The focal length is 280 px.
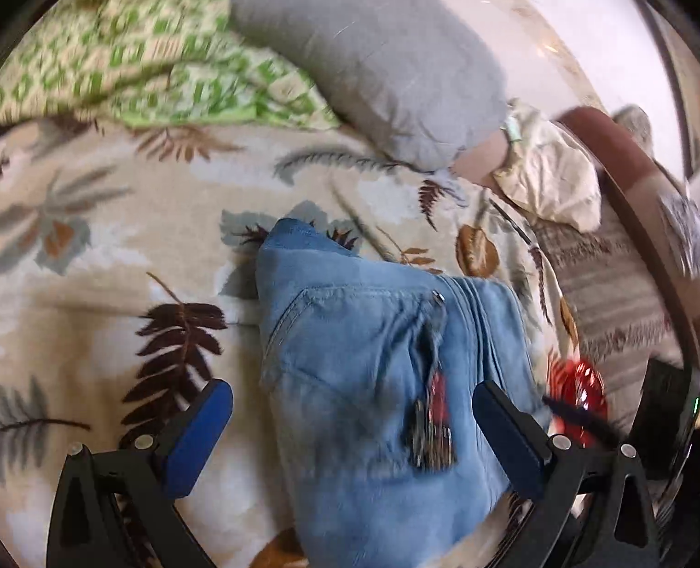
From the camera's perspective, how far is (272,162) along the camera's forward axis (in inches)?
11.64

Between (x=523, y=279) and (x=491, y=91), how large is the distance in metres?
0.377

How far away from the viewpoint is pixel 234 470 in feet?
0.423

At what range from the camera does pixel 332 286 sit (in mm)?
158

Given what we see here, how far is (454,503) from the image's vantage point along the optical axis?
0.354ft

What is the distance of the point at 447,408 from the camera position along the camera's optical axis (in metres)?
0.137

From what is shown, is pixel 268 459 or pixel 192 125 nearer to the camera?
pixel 268 459

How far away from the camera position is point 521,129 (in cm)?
57.9

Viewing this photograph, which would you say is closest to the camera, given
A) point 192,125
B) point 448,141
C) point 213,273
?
point 213,273

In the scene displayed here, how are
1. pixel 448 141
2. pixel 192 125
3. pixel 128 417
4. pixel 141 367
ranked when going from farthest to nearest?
1. pixel 448 141
2. pixel 192 125
3. pixel 141 367
4. pixel 128 417

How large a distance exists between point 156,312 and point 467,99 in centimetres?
53.7

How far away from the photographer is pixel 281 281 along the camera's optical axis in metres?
0.158

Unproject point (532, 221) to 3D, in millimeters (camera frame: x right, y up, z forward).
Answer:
(518, 185, 669)

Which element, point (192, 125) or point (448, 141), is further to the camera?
point (448, 141)

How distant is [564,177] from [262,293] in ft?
2.642

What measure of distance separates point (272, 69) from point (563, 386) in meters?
0.681

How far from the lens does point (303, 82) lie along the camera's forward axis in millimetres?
334

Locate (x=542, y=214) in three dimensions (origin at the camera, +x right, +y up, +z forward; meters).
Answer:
(0.532, 0.200, 0.634)

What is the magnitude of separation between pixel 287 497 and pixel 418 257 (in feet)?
0.935

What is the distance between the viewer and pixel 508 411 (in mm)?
80

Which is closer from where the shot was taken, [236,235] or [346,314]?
[346,314]

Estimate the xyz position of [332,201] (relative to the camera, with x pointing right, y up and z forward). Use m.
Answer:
(-0.019, 0.092, 0.305)

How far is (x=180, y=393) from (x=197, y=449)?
8.7cm
